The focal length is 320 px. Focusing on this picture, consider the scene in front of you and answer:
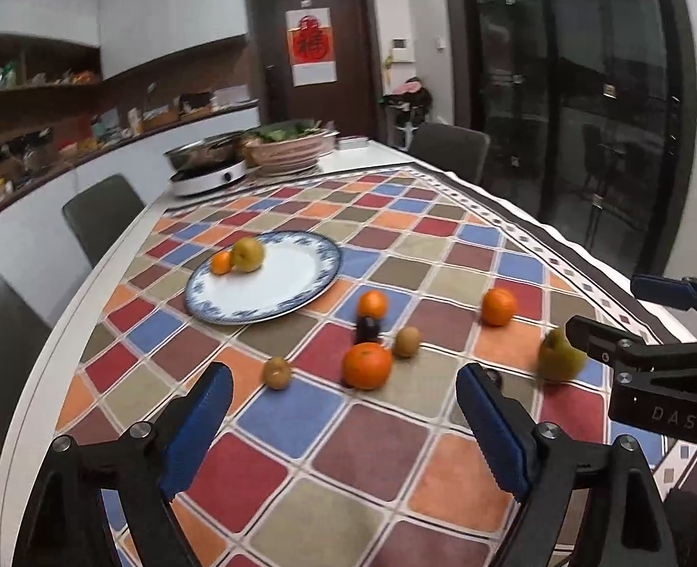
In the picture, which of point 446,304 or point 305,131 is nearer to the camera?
point 446,304

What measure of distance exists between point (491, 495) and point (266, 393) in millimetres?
200

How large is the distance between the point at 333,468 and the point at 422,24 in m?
2.580

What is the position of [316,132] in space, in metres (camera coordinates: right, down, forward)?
(-0.097, -0.461, 0.878)

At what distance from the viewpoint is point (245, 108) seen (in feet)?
5.710

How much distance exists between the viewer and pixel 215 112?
5.559 ft

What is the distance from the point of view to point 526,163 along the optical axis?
4.878ft

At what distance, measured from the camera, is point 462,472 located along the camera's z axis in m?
0.182

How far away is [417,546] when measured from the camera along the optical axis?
0.142 metres

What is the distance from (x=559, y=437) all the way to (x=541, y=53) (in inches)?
69.94

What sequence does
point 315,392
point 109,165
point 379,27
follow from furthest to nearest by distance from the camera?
point 379,27 > point 109,165 > point 315,392

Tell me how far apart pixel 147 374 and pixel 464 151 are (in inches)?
34.62

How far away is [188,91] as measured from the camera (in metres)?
1.713

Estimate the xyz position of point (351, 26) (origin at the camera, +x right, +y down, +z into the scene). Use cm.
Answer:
(3.0, -206.0, 190.5)

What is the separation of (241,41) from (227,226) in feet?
6.091

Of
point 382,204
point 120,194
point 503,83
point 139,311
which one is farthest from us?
point 503,83

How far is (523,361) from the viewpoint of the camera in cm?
25.7

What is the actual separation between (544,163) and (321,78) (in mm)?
1770

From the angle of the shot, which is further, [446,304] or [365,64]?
[365,64]

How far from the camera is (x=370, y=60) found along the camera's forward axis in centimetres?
205.4

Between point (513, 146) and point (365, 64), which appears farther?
point (365, 64)

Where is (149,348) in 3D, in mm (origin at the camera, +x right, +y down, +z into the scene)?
(-234, 77, 312)

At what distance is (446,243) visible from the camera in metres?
0.451
